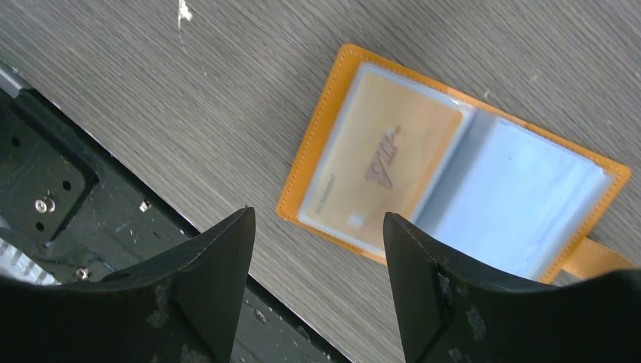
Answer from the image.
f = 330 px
With the gripper as reference, the orange card holder near column 583, row 257 sits to the right.
The lateral offset of the gold credit card near column 394, row 130 from the gripper fingertips is 0.040 meters right.
The remaining forward travel before the fingers are even with the gold credit card near column 394, row 130 is 0.047 meters.
